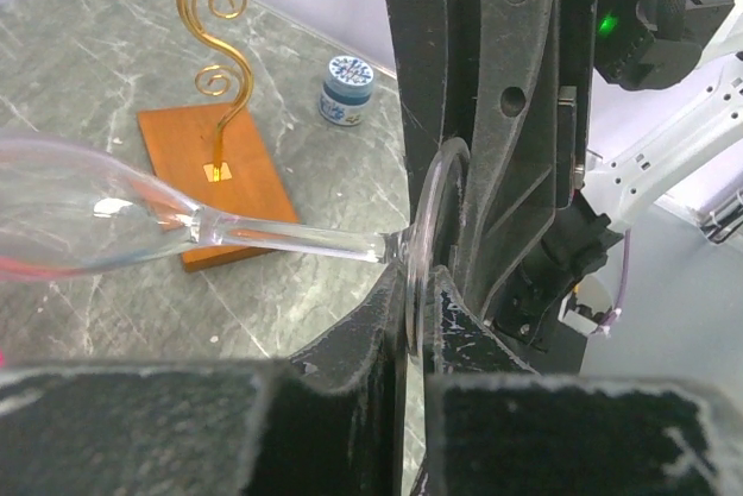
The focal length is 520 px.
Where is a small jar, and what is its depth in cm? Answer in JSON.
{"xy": [348, 86], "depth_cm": 65.1}
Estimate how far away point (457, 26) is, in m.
0.164
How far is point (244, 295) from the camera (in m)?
0.510
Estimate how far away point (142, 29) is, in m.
0.689
